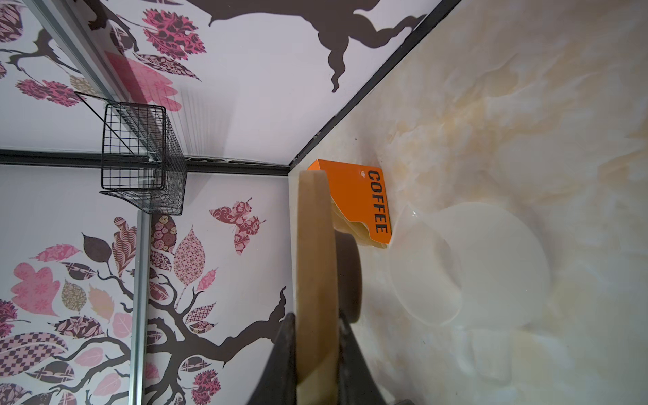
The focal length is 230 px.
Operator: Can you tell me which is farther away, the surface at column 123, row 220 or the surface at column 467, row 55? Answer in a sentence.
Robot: I'd go with the surface at column 123, row 220.
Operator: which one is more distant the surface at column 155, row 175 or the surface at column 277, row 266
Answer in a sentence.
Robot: The surface at column 277, row 266 is the more distant one.
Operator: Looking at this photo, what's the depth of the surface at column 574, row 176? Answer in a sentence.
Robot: The camera is 17 cm from the surface at column 574, row 176.
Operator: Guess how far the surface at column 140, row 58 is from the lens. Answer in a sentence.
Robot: It's 35 cm away.
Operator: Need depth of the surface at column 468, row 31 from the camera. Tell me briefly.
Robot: 23 cm from the camera.
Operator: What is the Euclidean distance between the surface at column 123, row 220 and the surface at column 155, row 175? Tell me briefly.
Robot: Approximately 15 cm.
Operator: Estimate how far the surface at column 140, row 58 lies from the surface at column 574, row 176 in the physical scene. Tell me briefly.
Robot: About 54 cm, straight-line.
